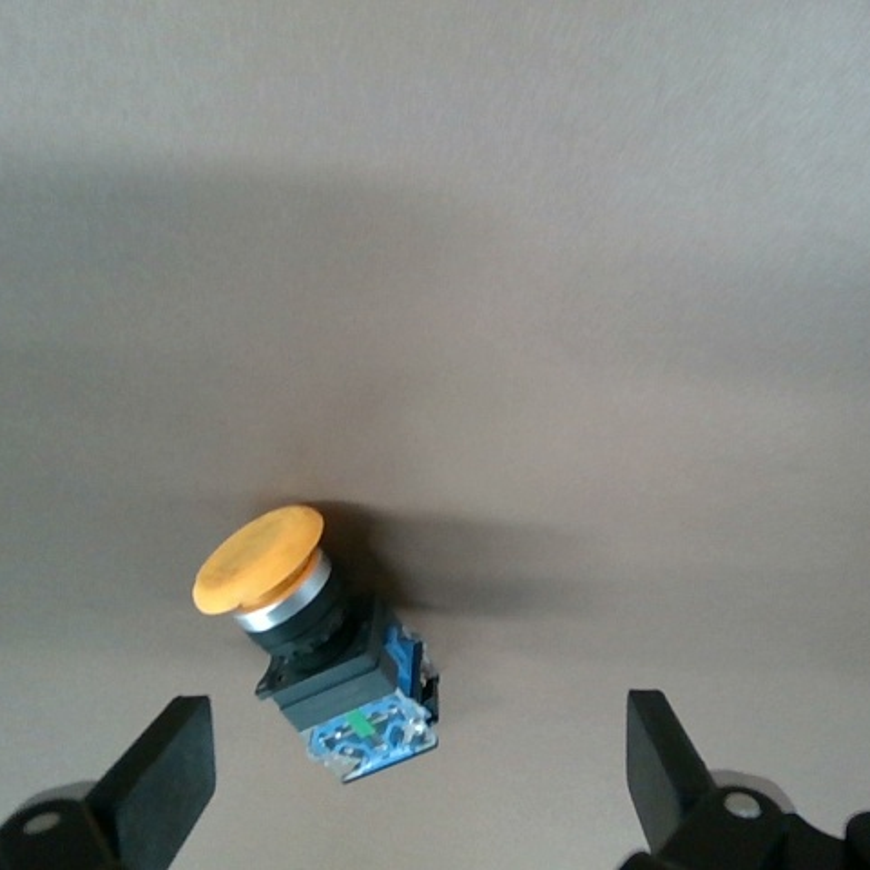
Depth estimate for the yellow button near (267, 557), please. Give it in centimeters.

18.2 centimeters from the camera.

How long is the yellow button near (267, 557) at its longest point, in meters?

0.038 meters or so.

